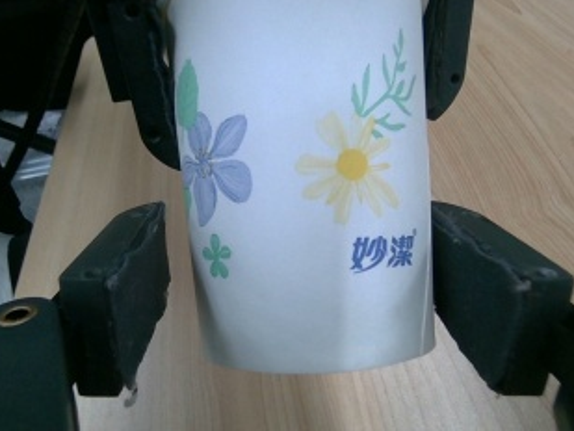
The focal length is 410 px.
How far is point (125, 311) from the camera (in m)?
0.07
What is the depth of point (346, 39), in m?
0.08
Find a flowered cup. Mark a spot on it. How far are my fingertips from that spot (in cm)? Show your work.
Where the fingertips would meet: pixel (293, 231), depth ≈ 11.2 cm
Flowered cup: pixel (298, 54), depth ≈ 7.6 cm
Forward = object depth − fingertip depth = 7.6 − 11.2 = -3.6 cm
Right of the fingertips ≈ -0.2 cm
Down from the fingertips ≈ -3.5 cm
Distance = √(forward² + right² + down²) = √((-3.6)² + (-0.2)² + (-3.5)²) = 5.0 cm
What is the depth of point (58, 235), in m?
0.26
